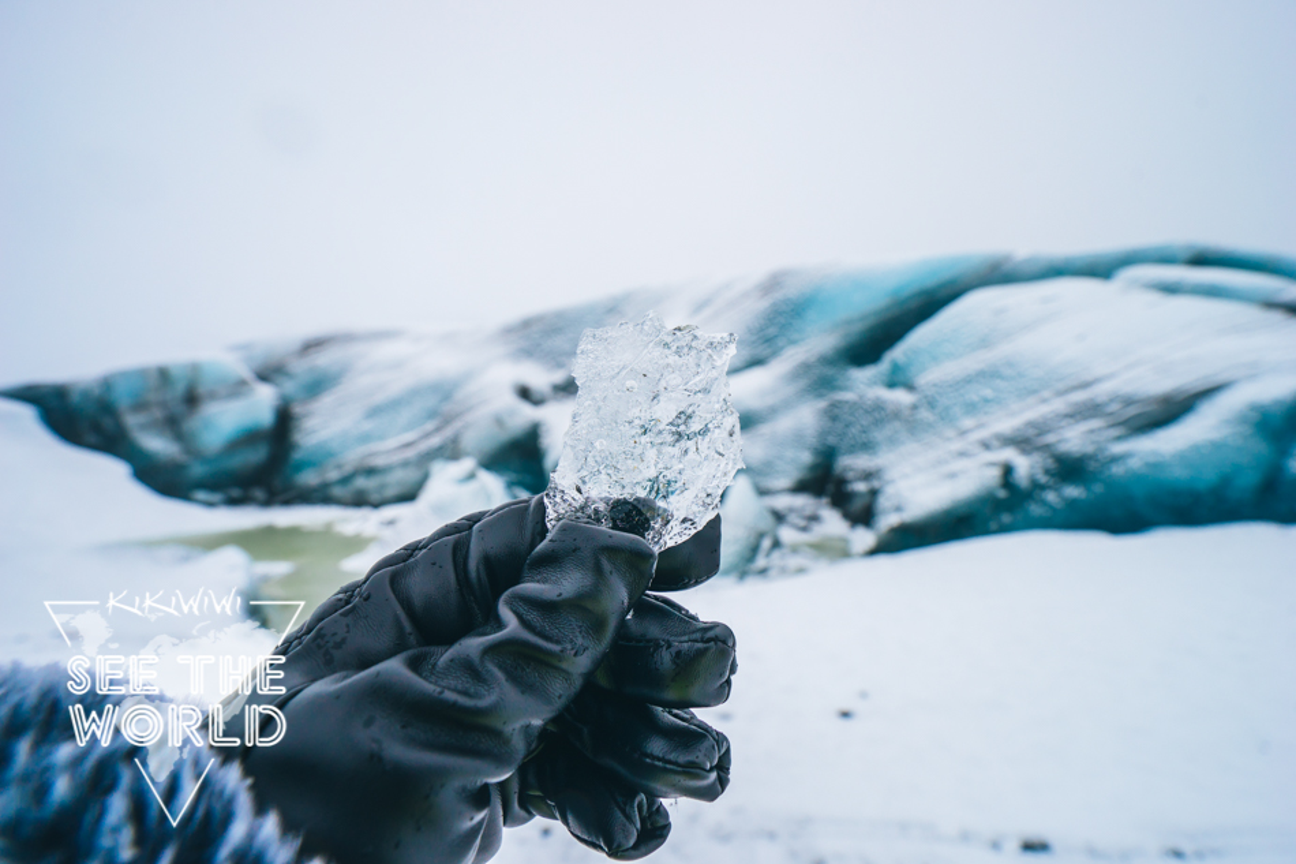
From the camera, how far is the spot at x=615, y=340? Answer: Roughly 23.8 cm from the viewpoint.
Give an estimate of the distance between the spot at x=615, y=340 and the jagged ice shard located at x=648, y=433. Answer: Around 4.0 cm, point to point.
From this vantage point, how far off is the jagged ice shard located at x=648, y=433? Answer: Approximately 21.9 cm.
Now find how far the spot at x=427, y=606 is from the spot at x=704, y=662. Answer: Estimated: 9.4 cm.
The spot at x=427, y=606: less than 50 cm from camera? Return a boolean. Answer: True
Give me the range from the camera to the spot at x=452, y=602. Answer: I'd estimate 22.2 cm.
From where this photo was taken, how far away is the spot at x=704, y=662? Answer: Approximately 20.9 cm.
